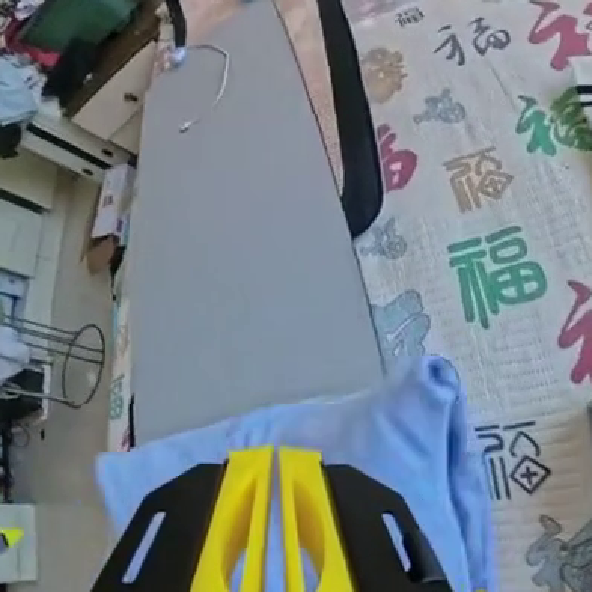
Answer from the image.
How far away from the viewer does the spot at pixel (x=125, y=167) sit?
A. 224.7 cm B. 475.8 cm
A
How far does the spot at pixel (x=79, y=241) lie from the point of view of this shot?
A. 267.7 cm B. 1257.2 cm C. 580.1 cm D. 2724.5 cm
A
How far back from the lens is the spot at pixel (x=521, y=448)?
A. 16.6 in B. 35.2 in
A
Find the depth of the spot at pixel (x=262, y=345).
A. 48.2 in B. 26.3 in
B
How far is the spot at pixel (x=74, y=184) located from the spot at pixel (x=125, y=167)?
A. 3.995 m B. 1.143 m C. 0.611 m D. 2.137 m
B
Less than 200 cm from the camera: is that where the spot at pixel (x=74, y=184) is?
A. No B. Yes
A
